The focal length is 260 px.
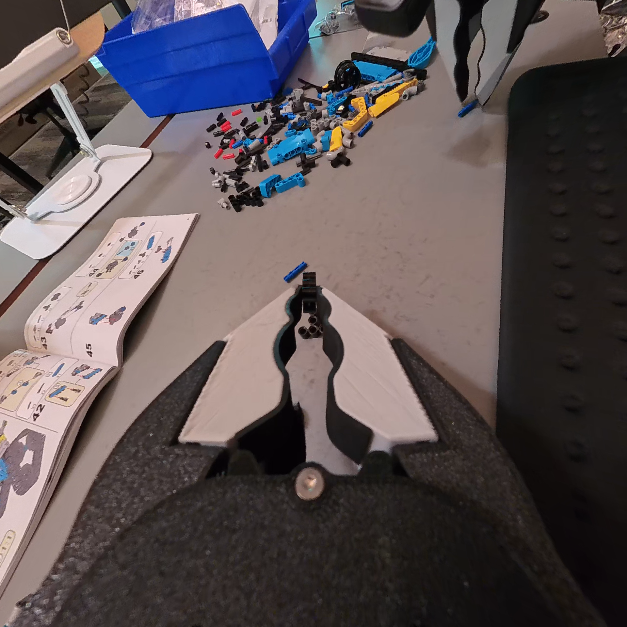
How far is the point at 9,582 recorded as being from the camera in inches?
6.76

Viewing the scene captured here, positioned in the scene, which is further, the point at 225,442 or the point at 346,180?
the point at 346,180

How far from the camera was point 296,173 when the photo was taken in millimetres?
301

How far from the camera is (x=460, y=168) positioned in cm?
24.3

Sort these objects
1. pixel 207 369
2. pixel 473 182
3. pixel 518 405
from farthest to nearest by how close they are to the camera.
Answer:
pixel 473 182, pixel 518 405, pixel 207 369

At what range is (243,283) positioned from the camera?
24.3 cm

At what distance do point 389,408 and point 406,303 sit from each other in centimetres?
13.7

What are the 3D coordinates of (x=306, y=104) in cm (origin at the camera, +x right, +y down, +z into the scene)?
(-0.9, -28.0, 35.2)

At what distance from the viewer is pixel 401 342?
0.307 ft

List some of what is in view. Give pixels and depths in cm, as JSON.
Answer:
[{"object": "black studded mat", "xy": [570, 237], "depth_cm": 16.6}, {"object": "open instruction booklet", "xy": [102, 288], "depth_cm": 27.1}, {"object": "loose blue pin", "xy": [295, 271], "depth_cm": 22.8}, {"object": "grey table", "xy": [390, 237], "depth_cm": 22.6}, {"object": "blue bin", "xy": [203, 61], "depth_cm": 36.8}]

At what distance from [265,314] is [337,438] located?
55 millimetres

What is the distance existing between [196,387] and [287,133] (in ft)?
1.181

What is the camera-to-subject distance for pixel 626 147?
0.186 meters

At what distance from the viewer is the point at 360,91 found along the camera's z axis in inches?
13.18

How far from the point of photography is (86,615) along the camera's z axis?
0.122 ft

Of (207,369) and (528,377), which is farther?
(528,377)

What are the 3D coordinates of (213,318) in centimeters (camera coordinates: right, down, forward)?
(-8.8, 0.4, 23.3)

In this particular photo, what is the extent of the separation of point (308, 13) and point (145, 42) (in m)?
0.248
